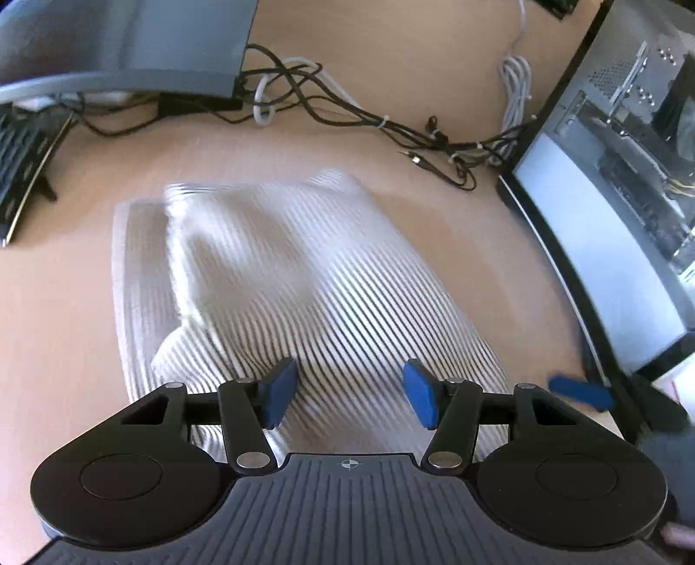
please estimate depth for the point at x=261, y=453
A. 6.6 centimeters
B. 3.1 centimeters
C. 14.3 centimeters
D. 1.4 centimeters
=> A
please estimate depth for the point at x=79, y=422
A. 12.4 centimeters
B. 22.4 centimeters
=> A
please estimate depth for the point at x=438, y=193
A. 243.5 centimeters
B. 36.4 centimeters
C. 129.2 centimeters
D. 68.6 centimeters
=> B
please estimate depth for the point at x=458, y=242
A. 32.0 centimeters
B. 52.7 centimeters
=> A
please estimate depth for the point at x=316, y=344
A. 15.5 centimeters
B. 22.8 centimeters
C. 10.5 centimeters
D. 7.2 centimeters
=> A
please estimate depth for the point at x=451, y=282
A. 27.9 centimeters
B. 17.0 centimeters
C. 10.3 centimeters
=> A
